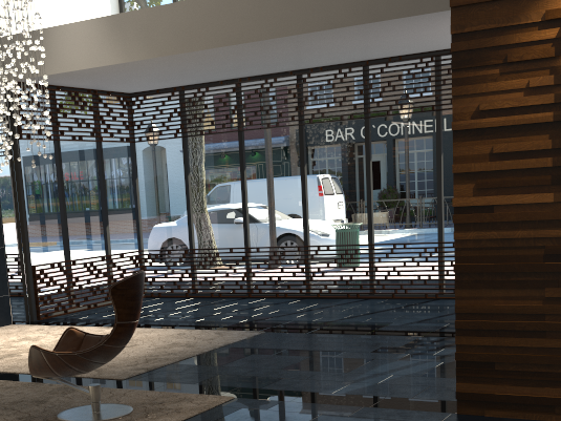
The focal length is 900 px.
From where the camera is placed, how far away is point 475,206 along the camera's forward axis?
524 centimetres

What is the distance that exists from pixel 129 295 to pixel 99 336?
24.9 inches

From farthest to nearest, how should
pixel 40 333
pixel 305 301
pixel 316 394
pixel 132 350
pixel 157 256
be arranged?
pixel 157 256, pixel 305 301, pixel 40 333, pixel 132 350, pixel 316 394

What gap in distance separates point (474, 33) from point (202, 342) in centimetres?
424

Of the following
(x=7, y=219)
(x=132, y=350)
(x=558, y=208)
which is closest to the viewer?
(x=558, y=208)

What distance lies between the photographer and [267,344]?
8143 millimetres

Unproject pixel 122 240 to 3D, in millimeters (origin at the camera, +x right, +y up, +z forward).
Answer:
(-2181, -422, 12459)

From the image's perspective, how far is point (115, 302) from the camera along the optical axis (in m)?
5.48

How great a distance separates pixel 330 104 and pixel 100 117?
306 cm

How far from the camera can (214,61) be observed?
10.3m

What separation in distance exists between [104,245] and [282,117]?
2.91 m

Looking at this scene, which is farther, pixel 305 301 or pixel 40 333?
pixel 305 301

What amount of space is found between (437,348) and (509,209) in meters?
2.66

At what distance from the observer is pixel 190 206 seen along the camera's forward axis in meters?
12.3

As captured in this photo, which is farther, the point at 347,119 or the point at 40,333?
the point at 347,119

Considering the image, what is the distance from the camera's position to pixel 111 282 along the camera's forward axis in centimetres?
1209

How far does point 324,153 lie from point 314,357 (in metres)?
4.45

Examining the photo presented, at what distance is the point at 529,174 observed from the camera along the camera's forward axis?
5096 millimetres

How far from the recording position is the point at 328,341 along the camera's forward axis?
8145 millimetres

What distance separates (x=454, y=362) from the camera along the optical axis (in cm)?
688

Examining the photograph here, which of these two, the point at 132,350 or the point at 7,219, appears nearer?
the point at 132,350

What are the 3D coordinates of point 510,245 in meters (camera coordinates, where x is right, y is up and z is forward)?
(1.27, -0.20, 5.15)

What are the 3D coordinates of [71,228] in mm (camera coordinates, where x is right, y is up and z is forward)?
(-2666, -230, 11546)
